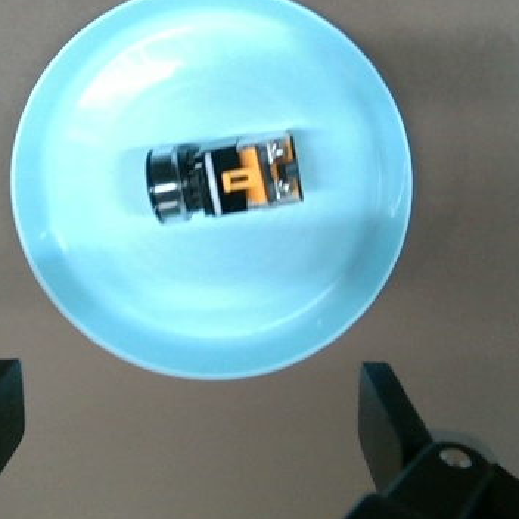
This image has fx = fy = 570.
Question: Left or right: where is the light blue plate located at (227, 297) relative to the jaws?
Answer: With respect to the fingers, the light blue plate located at (227, 297) is located on the right.

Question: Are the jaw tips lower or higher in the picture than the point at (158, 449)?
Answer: In the picture, the jaw tips appear higher than the point at (158, 449).

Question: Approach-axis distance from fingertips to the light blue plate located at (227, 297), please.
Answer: The fingertips would come level with the light blue plate located at (227, 297) after a forward move of 0.12 m.

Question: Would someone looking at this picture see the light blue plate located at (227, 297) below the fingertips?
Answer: No.

